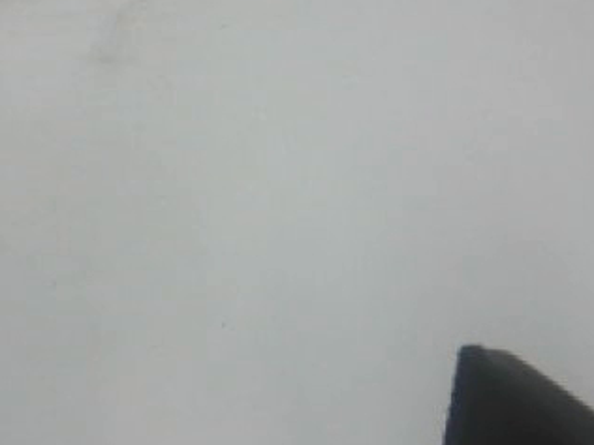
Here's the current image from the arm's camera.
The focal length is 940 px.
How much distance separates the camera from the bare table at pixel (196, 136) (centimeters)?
44.5 cm
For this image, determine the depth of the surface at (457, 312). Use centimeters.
39.6 cm
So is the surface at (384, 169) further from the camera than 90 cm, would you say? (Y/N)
N
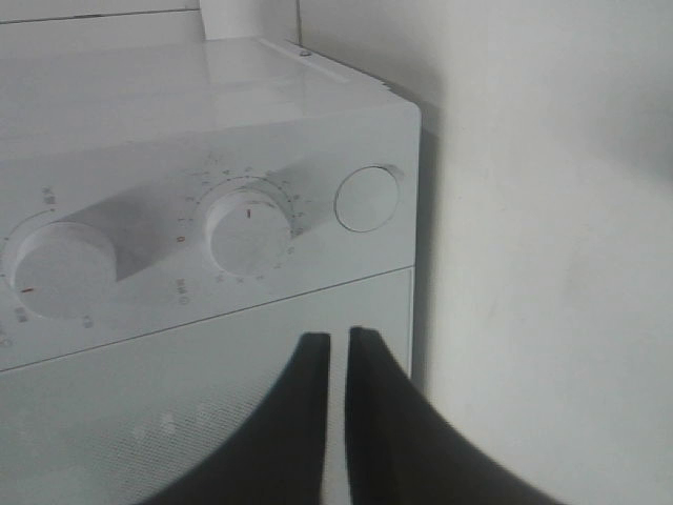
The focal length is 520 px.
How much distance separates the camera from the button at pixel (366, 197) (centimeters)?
24.7 cm
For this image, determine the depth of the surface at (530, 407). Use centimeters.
22.5 cm
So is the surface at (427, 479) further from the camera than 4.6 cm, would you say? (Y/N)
Y
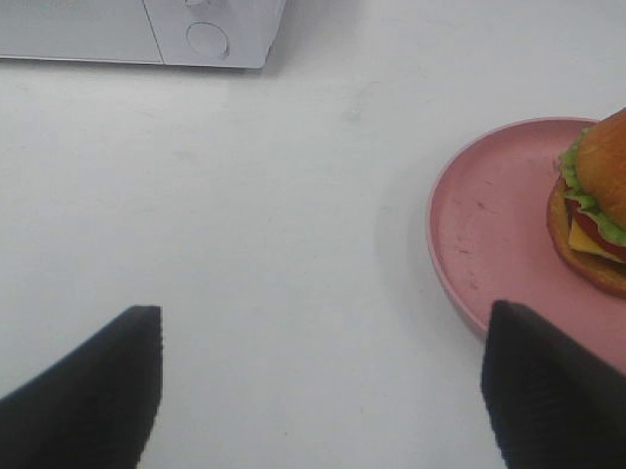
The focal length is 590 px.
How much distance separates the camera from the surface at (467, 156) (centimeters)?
43.5 cm
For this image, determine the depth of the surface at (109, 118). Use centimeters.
50.6 cm
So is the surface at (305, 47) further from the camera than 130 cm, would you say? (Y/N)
N
